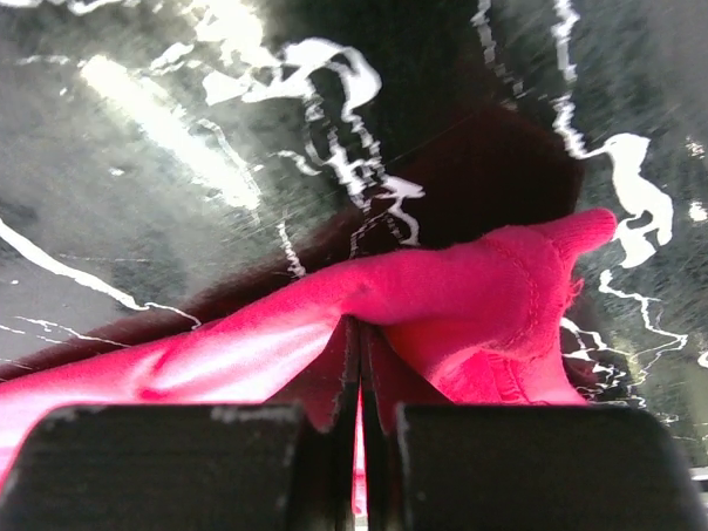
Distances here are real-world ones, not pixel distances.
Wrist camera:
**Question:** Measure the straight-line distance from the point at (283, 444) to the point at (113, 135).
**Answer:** About 84mm.

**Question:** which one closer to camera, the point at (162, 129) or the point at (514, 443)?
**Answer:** The point at (514, 443) is closer to the camera.

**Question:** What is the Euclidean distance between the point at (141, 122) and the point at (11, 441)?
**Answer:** approx 214mm

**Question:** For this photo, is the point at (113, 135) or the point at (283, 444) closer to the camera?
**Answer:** Going with the point at (283, 444).

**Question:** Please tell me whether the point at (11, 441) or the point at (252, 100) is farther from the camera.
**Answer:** Farther: the point at (11, 441)

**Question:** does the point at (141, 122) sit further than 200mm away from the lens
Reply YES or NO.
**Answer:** NO

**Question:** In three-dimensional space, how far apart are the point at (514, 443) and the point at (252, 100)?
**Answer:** approx 76mm

